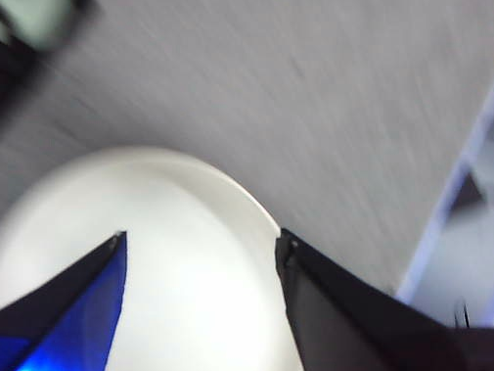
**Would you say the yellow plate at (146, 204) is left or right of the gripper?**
I'd say left.

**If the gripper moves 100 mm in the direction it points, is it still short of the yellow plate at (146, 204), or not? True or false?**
true

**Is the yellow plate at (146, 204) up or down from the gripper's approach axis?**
The gripper should go down.

